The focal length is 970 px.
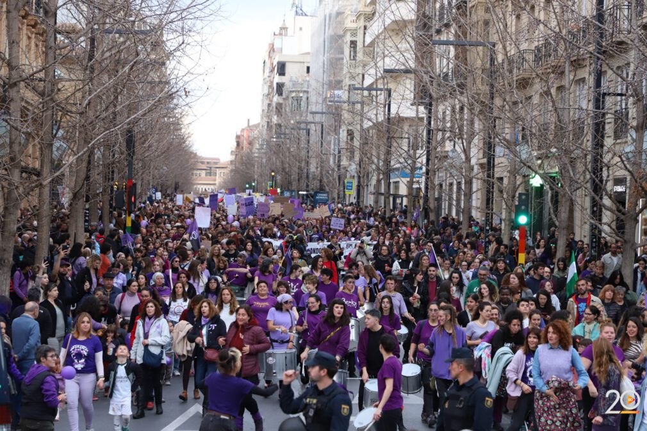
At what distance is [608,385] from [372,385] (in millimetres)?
2219

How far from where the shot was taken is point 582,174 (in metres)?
19.2

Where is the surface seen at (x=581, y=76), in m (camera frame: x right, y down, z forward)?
(7.40, -3.98, 27.88)

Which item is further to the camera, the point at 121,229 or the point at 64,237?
the point at 121,229

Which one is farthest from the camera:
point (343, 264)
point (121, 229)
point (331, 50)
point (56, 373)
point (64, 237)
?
point (331, 50)

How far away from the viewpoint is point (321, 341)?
10898 mm

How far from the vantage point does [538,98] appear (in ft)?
95.4

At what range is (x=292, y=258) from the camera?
19000mm

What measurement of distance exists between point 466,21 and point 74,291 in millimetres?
13507

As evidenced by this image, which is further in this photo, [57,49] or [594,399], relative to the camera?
[57,49]

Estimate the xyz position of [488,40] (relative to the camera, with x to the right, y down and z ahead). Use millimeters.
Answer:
(4531, -4804, 26734)

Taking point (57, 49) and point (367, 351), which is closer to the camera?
point (367, 351)

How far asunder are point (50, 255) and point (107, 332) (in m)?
9.00

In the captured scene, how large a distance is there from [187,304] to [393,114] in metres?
40.9

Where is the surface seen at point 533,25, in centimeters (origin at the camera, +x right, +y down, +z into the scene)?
(451, -407, 2084)

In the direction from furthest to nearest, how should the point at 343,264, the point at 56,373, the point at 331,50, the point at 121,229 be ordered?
the point at 331,50, the point at 121,229, the point at 343,264, the point at 56,373

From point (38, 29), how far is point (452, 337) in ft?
84.8

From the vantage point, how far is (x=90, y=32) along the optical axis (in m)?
15.7

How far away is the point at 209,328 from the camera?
1123 centimetres

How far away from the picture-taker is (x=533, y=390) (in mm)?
9492

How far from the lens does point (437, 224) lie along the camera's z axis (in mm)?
39281

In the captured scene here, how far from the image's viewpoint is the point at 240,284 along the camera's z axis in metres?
17.0

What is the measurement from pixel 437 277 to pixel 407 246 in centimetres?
609
